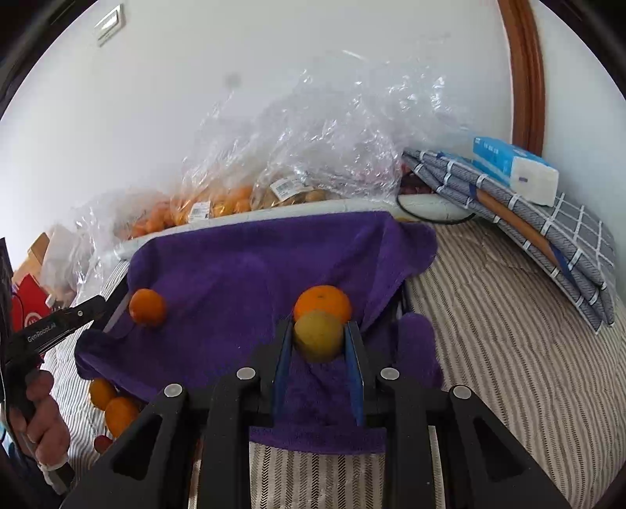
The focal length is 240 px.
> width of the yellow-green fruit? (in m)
0.022 metres.
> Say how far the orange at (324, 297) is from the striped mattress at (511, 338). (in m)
0.157 metres.
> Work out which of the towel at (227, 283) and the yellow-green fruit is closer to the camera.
The yellow-green fruit.
